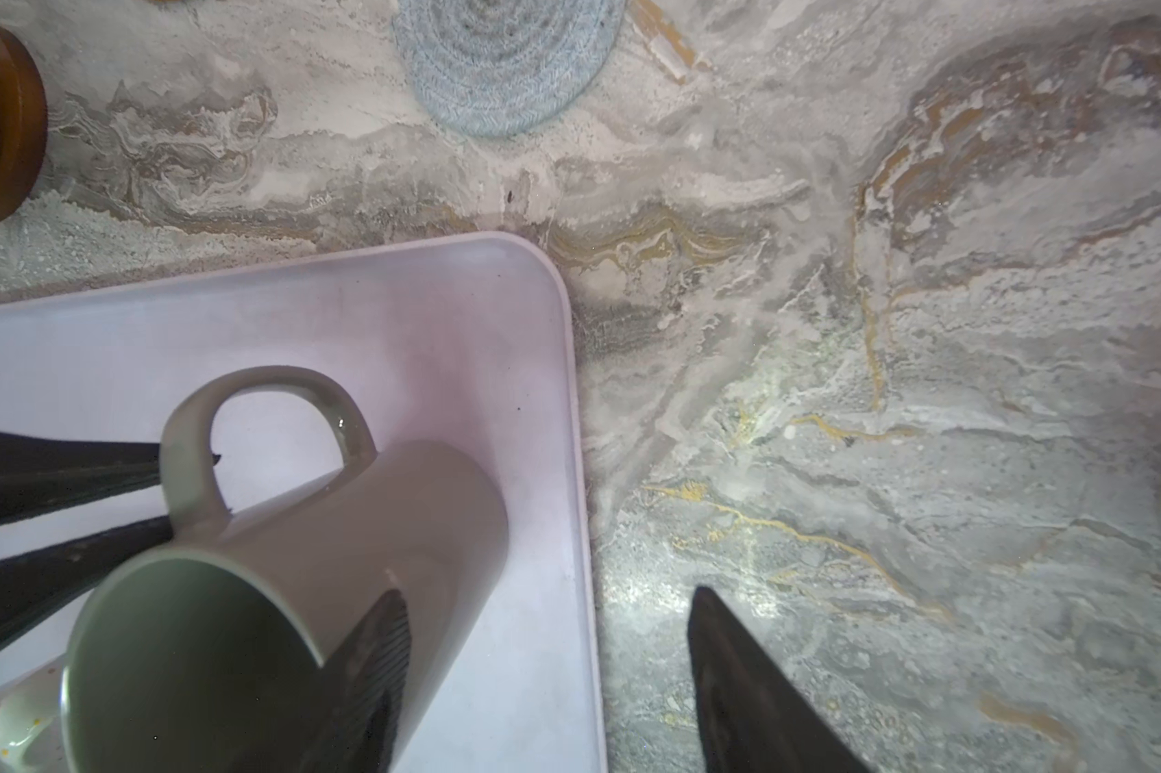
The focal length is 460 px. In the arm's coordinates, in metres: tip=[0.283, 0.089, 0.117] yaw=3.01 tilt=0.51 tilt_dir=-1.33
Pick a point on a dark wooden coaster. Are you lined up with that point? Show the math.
Dark wooden coaster: at (18, 120)
Going straight down, the gripper lands at: (594, 483)
Gap right in the image: about -0.308 m
Gap up in the image: about 0.169 m
Image right, in the arm's axes = (cos(yaw), sin(yaw)) = (cos(3.01), sin(3.01)) = (-0.991, 0.131)
Image up, in the arm's axes = (-sin(yaw), cos(yaw)) = (-0.131, -0.991)
Move = gap right * image right + gap up * image up = -0.308 * (-0.991, 0.131) + 0.169 * (-0.131, -0.991) = (0.283, -0.208) m
Target = tip + move = (0.283, 0.089) + (0.283, -0.208) = (0.566, -0.119) m
Distance to move = sqrt(0.283^2 + (-0.208)^2) = 0.351 m
Lined up (within 0.02 m)? 0.351 >= 0.02, so no
